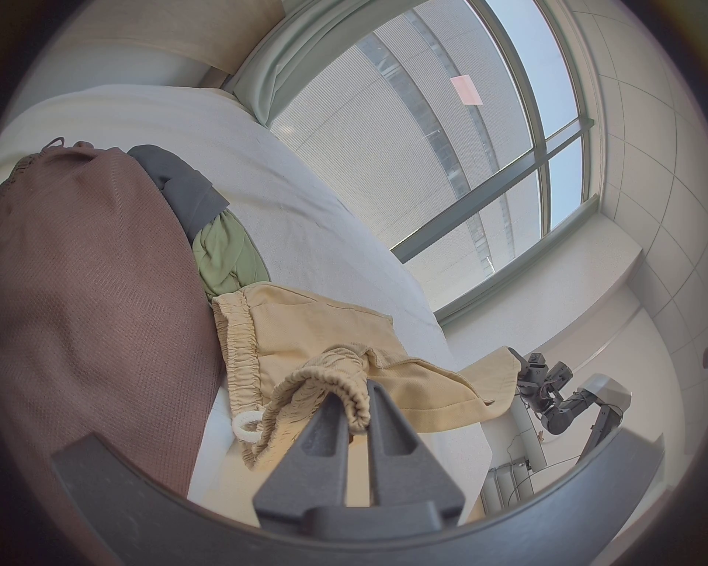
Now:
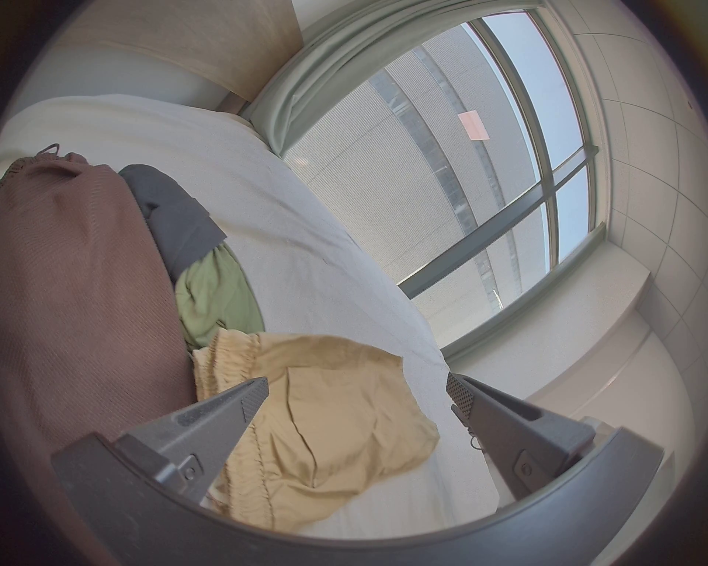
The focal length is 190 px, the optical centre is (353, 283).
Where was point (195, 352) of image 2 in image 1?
[213, 299]
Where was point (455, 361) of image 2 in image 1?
[449, 323]
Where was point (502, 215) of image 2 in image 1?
[495, 179]
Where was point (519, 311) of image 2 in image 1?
[511, 276]
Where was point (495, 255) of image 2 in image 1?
[489, 222]
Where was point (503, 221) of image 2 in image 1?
[496, 185]
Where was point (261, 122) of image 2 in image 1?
[245, 93]
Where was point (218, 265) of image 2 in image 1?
[226, 227]
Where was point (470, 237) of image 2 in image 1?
[463, 200]
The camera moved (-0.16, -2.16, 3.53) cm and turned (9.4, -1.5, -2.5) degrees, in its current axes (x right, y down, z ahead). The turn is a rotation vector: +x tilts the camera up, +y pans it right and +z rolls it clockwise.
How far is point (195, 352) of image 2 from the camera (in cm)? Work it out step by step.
Same point in image 1: (213, 299)
Lens distortion: too large to triangulate
Depth ≈ 12.4 cm
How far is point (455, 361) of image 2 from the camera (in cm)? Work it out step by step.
Same point in image 1: (449, 323)
Lens distortion: too large to triangulate
Depth ≈ 185.4 cm
